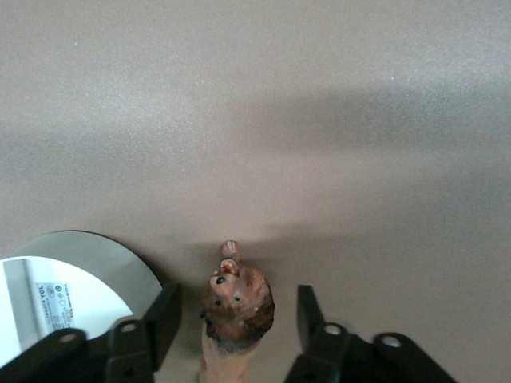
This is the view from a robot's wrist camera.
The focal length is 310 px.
Q: Locate a white round disc with one point.
A: (72, 279)
